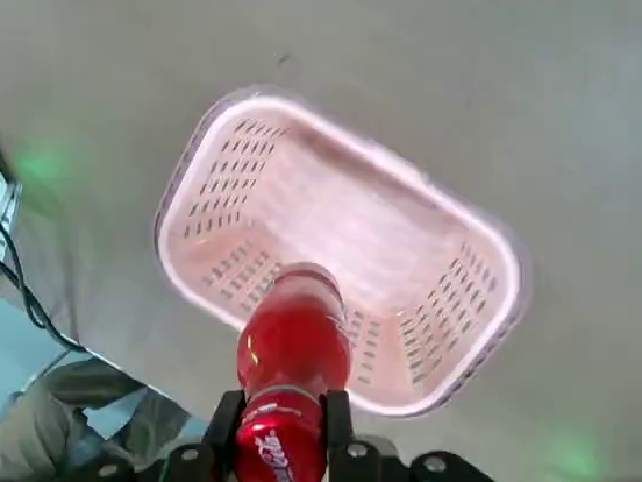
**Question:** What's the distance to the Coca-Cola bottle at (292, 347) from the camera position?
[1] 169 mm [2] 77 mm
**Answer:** 1

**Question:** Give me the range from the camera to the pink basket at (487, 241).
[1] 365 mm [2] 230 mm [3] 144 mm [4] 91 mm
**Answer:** 1

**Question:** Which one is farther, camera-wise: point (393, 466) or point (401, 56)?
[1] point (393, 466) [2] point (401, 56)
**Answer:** 2

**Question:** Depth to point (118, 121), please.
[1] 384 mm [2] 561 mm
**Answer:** 2

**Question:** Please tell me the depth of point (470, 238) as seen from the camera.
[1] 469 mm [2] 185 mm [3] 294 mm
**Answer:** 1

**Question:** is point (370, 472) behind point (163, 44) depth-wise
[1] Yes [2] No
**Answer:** 2

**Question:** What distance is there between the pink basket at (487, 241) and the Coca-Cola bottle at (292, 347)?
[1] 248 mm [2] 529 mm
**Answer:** 1

